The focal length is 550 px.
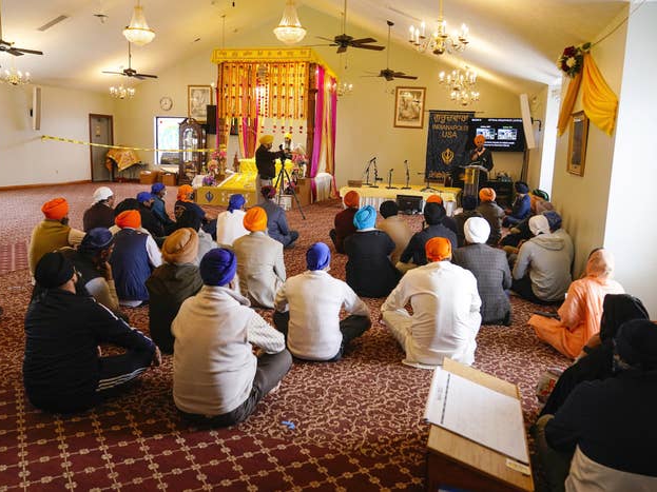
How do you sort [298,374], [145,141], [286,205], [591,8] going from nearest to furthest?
1. [298,374]
2. [591,8]
3. [286,205]
4. [145,141]

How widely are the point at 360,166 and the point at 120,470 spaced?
13.6 meters

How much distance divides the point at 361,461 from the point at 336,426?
348 millimetres

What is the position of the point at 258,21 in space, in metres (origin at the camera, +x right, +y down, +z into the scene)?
(-1.94, -6.28, 15.34)

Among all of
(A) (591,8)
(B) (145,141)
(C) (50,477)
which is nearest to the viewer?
(C) (50,477)

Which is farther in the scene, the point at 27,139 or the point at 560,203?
the point at 27,139

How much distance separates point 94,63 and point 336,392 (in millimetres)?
13601

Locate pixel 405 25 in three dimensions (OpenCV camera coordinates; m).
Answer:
(1.50, -4.30, 10.63)

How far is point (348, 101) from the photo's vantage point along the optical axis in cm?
1519

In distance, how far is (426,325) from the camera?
11.3 ft

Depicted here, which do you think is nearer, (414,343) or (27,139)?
(414,343)

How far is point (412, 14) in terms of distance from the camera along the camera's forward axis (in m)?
9.08

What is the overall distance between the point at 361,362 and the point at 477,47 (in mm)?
7574

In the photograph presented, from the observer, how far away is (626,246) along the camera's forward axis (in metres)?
4.66

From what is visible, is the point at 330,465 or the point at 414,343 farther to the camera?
the point at 414,343

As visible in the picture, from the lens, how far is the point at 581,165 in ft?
19.1

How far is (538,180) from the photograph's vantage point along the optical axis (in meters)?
10.9

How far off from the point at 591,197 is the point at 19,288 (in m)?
5.59

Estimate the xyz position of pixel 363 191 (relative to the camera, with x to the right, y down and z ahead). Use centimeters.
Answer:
(70, -110, 1092)

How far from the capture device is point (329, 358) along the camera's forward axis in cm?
361

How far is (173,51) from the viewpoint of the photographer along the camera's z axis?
1516 centimetres

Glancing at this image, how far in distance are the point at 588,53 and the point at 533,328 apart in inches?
128

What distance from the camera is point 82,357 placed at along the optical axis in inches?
111
